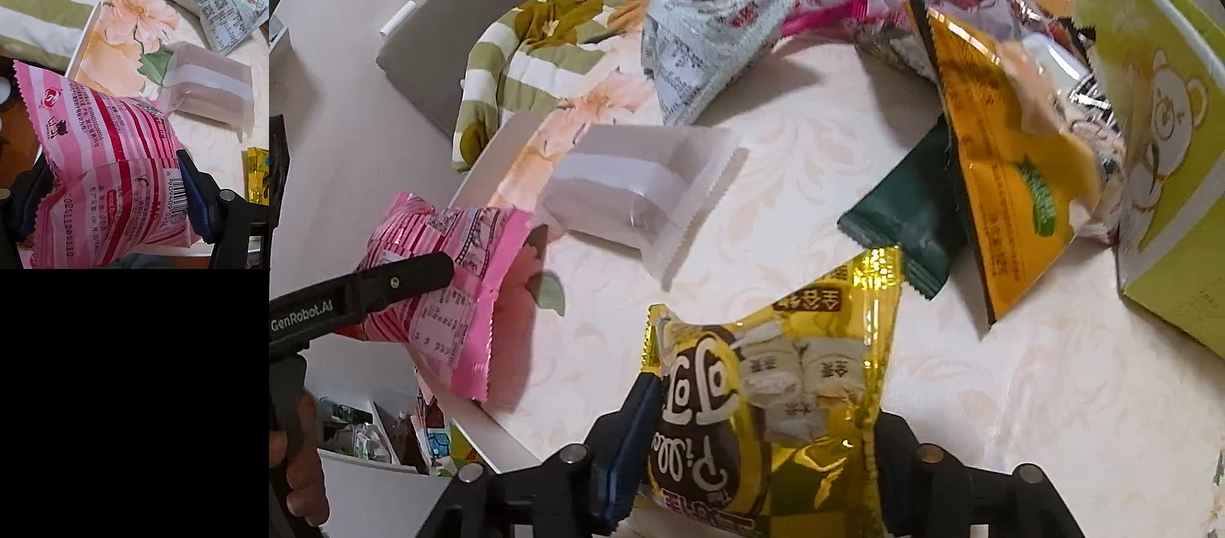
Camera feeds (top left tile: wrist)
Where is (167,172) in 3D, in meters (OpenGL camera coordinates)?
(0.014, -0.017, -0.093)

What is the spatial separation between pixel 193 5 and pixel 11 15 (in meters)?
0.441

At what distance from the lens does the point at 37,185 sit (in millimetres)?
83

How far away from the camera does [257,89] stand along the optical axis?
0.230 meters

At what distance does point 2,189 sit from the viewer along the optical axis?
0.246 ft

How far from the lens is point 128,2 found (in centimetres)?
21.3

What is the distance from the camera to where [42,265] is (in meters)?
0.068

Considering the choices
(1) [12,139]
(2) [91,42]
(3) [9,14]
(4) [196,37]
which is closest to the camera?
(2) [91,42]

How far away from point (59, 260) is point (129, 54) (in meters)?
0.183

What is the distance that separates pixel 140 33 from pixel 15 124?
2.658ft

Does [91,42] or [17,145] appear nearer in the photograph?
[91,42]

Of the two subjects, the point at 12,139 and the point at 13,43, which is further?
the point at 12,139

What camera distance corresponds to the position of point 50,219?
75 millimetres

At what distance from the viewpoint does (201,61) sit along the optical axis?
179 mm

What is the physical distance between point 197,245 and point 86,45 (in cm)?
19.9

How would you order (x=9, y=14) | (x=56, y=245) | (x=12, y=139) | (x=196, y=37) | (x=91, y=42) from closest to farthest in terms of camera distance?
1. (x=56, y=245)
2. (x=91, y=42)
3. (x=196, y=37)
4. (x=9, y=14)
5. (x=12, y=139)

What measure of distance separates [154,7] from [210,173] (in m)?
0.193

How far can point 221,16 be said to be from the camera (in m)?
0.189

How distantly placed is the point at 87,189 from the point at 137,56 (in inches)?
6.24

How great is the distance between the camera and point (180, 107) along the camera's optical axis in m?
0.186

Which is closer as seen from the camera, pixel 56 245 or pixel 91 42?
pixel 56 245

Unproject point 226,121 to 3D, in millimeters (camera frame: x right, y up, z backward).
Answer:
(90, 9, -196)

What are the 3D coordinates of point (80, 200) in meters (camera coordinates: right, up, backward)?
(-0.020, -0.026, -0.078)
